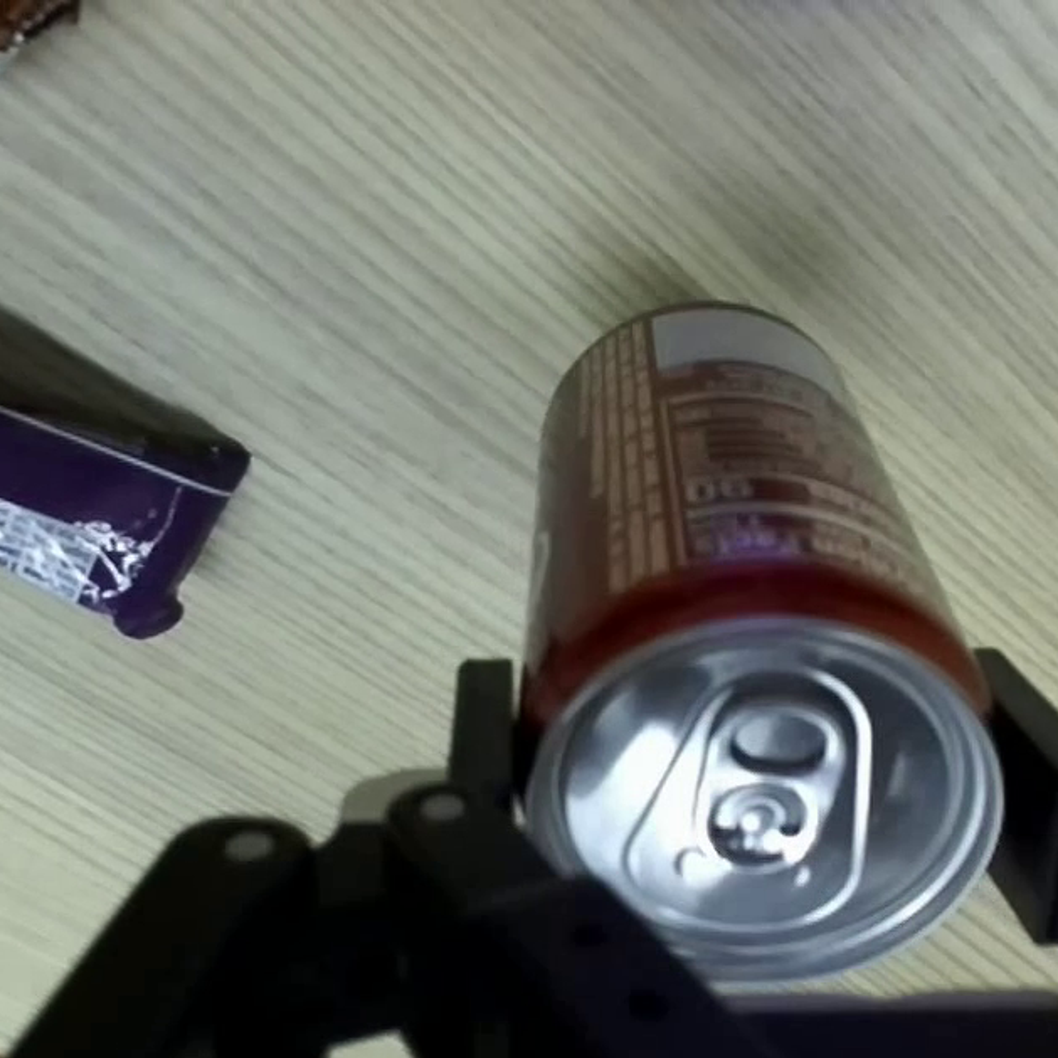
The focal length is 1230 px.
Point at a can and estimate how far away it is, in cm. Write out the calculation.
Pixel: (767, 779)
Opposite edges: (526, 648), (958, 634)
Size in the image = √((958 − 526)² + (648 − 634)²) = 432 px
Actual size ≈ 4.9 cm
Distance from the camera = focal length × actual size / size in the image = 1230 × 4.9 / 432 = 14.0 cm
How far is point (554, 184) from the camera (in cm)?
24.0
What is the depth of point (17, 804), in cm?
32.9
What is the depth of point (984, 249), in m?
0.242
